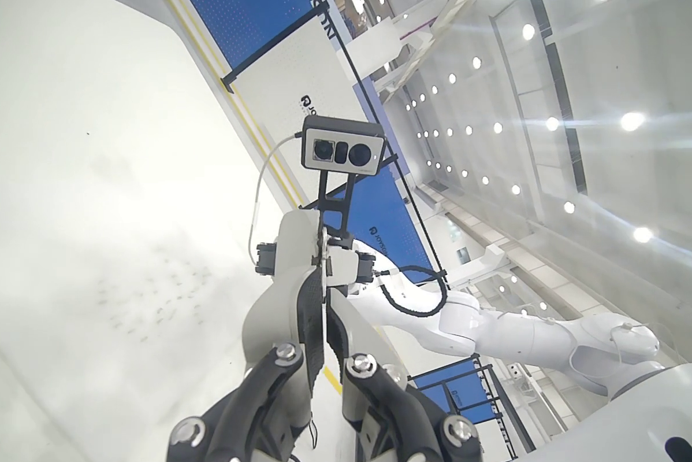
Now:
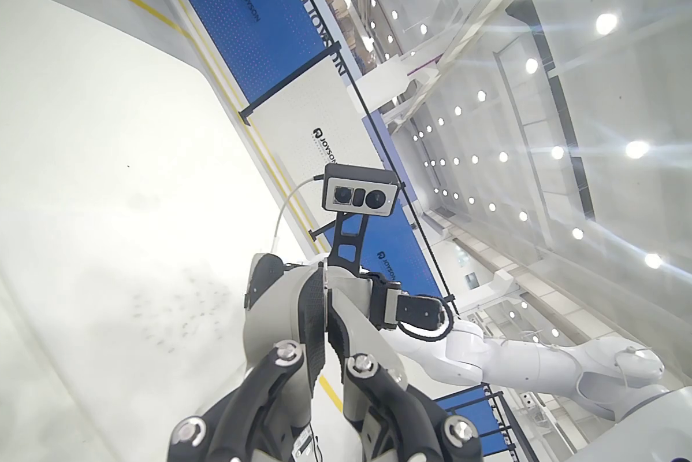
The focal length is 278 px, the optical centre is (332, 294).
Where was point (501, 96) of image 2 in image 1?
[496, 64]
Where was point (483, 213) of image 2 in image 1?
[476, 187]
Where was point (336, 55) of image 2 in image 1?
[324, 17]
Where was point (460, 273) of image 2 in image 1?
[451, 248]
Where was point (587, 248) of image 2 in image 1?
[578, 222]
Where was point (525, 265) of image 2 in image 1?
[516, 239]
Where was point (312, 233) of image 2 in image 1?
[301, 208]
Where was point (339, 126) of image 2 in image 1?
[328, 93]
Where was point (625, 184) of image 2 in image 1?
[619, 157]
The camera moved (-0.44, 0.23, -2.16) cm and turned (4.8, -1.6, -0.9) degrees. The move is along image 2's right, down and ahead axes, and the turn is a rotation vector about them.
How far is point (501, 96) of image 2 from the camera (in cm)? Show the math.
Same point in image 1: (496, 64)
Lens distortion: too large to triangulate
Estimated depth ≈ 435.6 cm
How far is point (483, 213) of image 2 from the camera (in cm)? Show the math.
Same point in image 1: (476, 187)
Lens distortion: small
Without the rotation = (476, 187) rotated by (-4.8, 1.6, 0.9) degrees = (483, 214)
Shift in y = 214 - 213 = 1 px, too small to triangulate
Estimated depth ≈ 644.9 cm
